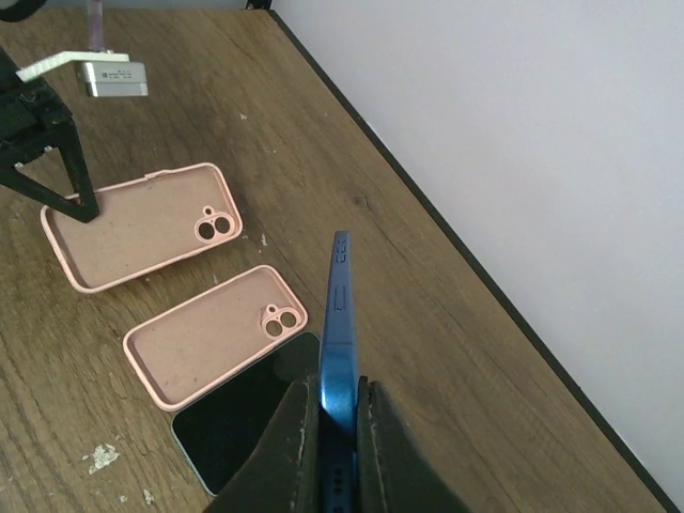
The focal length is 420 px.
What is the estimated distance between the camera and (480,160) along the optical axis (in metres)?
0.532

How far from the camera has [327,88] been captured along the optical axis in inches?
24.77

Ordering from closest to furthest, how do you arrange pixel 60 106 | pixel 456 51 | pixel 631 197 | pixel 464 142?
pixel 60 106, pixel 631 197, pixel 456 51, pixel 464 142

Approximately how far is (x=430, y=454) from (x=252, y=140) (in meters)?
0.400

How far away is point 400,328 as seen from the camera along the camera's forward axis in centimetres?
45.3

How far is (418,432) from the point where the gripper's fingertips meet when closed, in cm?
34.0

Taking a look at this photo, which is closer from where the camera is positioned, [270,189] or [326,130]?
[270,189]

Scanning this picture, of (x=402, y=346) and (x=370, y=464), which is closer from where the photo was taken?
(x=370, y=464)

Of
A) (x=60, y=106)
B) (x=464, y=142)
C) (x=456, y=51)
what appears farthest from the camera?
(x=464, y=142)

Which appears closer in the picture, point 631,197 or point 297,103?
point 631,197

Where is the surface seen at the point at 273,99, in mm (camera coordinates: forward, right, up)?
(566, -91, 213)

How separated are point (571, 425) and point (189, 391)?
16.68 inches

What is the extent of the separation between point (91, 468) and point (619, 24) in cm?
57.0

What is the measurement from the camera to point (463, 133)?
53.6 cm

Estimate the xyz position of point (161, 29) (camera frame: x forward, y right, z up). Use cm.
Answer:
(55.1, -23.8, 30.3)

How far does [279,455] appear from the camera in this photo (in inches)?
2.40

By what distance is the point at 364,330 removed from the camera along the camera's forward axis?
435mm

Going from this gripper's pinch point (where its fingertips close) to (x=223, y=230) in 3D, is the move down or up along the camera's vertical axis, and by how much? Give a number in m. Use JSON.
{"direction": "up", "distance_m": 0.059}

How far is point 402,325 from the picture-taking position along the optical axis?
457 mm

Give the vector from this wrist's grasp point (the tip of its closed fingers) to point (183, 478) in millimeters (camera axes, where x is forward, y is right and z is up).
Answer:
(210, -117, -130)

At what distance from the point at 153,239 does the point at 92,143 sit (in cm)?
14.6

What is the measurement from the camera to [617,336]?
48.3 cm

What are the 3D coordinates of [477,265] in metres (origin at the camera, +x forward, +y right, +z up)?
(0.574, 0.189, -0.013)

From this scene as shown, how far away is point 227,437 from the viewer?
0.325 metres

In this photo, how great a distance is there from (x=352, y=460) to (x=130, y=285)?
340 millimetres

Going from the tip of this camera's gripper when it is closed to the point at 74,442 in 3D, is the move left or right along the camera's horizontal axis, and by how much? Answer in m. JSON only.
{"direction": "left", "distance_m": 0.189}

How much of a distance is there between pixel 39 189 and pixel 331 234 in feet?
0.921
